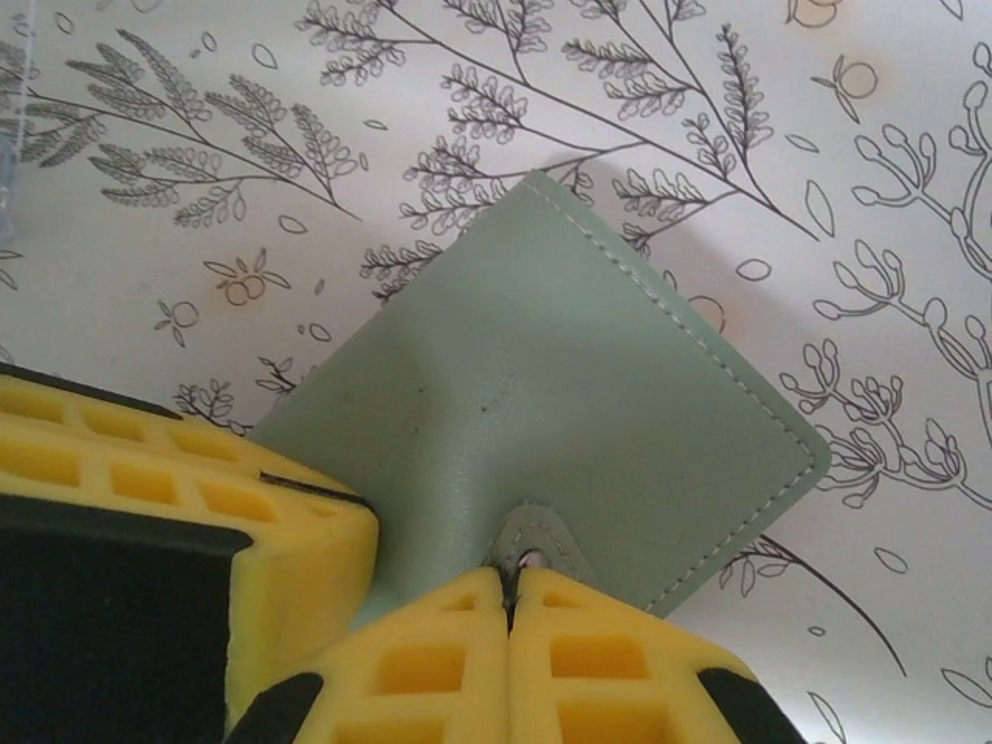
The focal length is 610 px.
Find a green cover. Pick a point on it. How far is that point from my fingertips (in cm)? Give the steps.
Where the fingertips would meet: at (508, 602), depth ≈ 9.3 cm
Green cover: at (538, 371), depth ≈ 10.1 cm
Forward = object depth - fingertip depth = 10.1 - 9.3 = 0.8 cm
Right of the fingertips ≈ 0.5 cm
Down from the fingertips ≈ -3.6 cm
Distance = sqrt(forward^2 + right^2 + down^2) = sqrt(0.8^2 + 0.5^2 + (-3.6)^2) = 3.7 cm
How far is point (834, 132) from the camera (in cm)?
11.7
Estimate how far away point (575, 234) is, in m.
0.101
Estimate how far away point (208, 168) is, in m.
0.130
